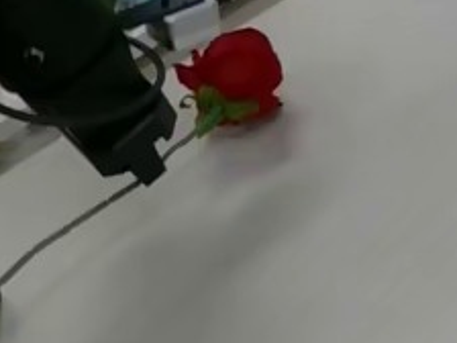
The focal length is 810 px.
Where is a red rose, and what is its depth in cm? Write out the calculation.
Position in the image: (233, 78)
Edge pixels: (195, 94), (279, 63)
Size in the image = sqrt((279 - 195)^2 + (94 - 63)^2) = 90 px
Real size ≈ 7.2 cm
Distance from the camera = focal length * real size / size in the image = 810 * 7.2 / 90 = 64.8 cm
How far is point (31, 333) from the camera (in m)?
0.628
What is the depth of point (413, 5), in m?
0.677
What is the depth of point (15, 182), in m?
0.777
